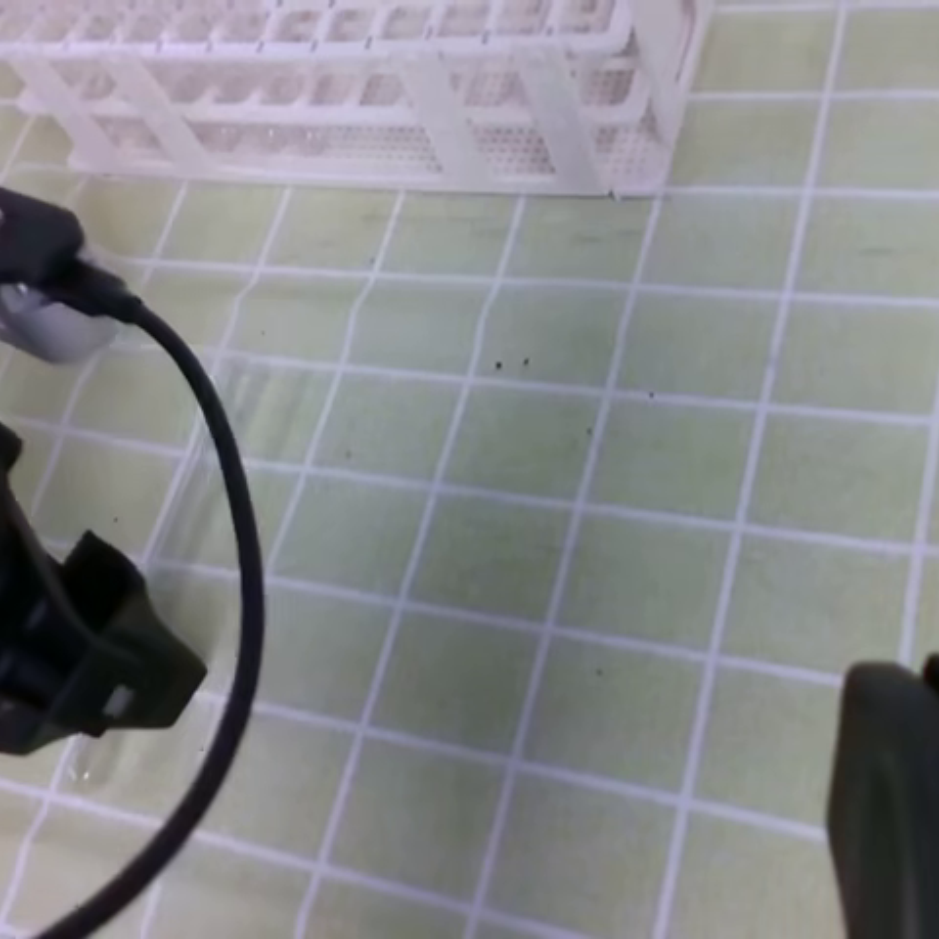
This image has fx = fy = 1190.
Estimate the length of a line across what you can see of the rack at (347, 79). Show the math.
Real span ≈ 24.7 cm
Edges: (18, 98), (683, 98)
Span in pixels = 683 − 18 = 665 px
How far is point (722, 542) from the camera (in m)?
0.34
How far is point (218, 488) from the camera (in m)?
0.40
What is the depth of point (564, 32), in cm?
34.8
